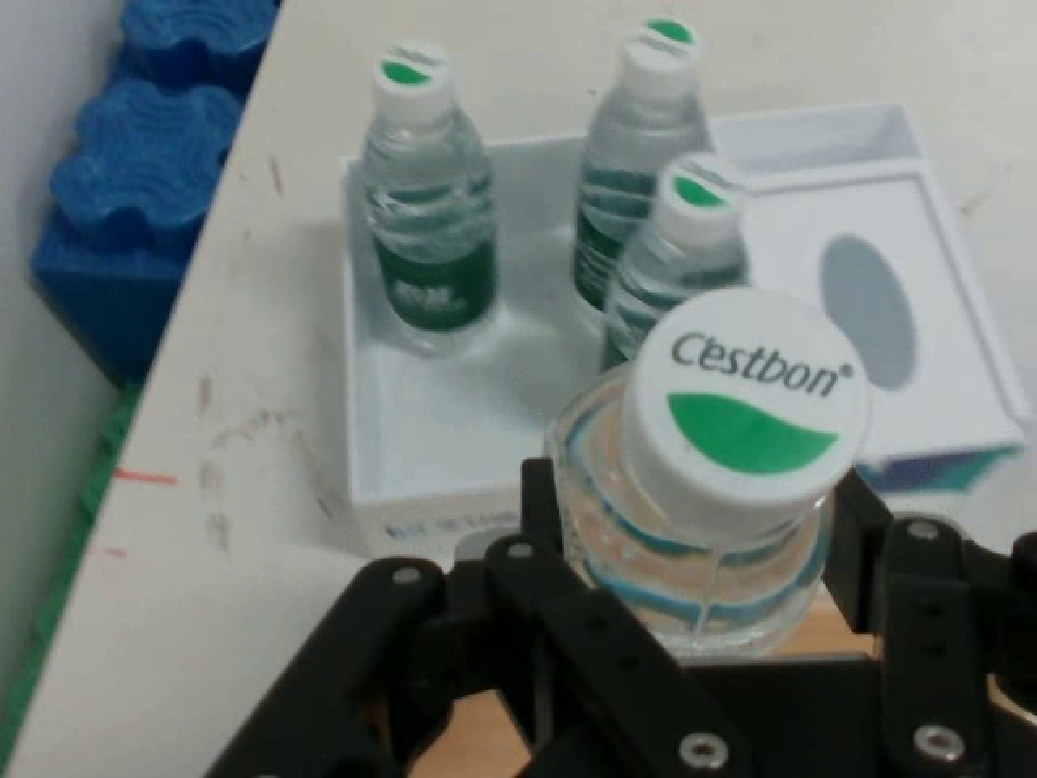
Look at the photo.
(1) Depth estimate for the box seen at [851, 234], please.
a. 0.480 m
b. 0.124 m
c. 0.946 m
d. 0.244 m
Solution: a
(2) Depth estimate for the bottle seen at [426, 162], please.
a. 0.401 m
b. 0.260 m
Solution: a
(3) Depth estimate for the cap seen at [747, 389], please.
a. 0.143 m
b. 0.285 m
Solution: a
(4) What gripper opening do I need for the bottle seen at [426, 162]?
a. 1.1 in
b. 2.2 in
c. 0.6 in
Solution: b
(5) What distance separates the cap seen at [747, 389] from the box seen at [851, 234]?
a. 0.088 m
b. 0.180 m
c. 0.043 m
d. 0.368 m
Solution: d
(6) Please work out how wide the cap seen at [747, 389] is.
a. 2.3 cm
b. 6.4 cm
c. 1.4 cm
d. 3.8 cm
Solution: d
